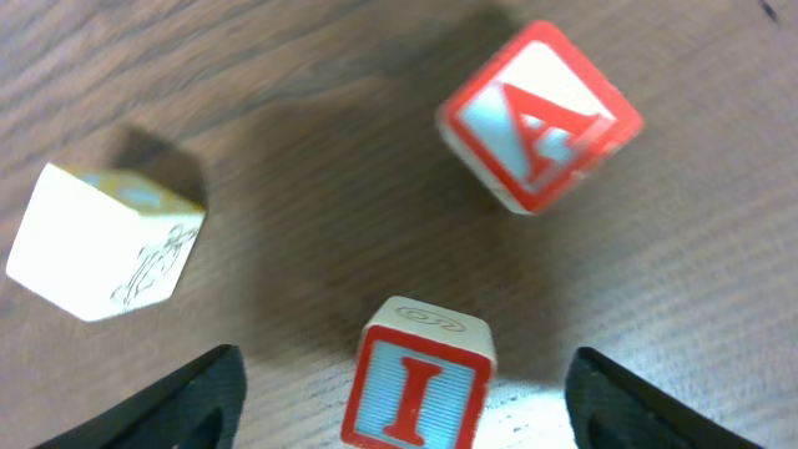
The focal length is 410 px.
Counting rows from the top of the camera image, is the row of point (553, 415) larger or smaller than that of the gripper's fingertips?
larger
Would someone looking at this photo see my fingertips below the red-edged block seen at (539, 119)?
yes
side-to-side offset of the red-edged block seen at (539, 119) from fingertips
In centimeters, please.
2.9 right
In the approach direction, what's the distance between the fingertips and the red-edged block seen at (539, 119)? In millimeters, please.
14
